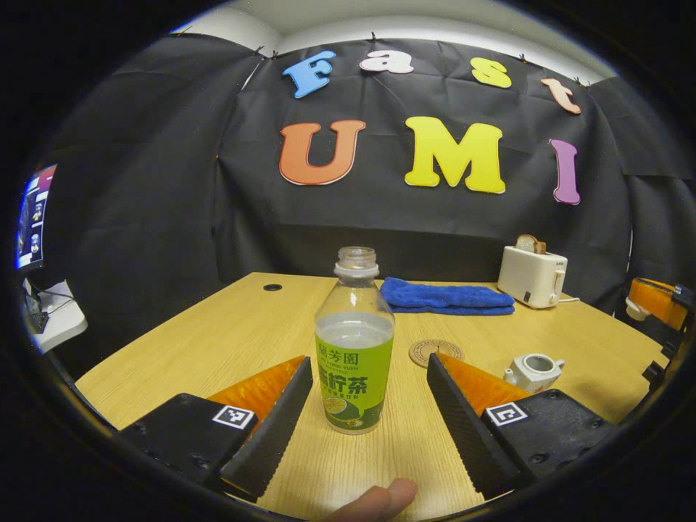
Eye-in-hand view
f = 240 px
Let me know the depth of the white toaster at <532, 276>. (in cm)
50.2 cm
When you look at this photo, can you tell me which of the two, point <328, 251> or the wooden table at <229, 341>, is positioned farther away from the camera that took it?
point <328, 251>
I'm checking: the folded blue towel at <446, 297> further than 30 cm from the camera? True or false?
true
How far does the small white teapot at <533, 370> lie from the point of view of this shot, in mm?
165 mm
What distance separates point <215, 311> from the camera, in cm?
45.2 cm
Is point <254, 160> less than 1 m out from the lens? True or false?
true
